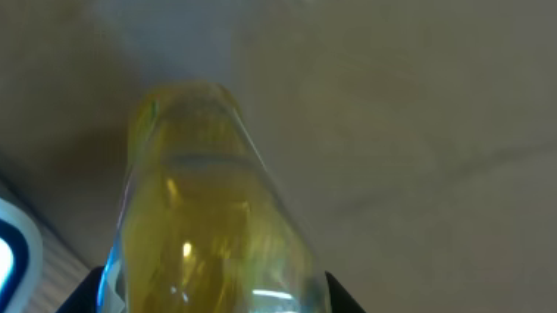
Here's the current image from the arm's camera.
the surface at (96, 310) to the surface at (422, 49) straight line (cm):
14.8
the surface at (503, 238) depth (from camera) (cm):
22.5
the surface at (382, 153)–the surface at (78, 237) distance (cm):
20.2
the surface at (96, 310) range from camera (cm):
7.5
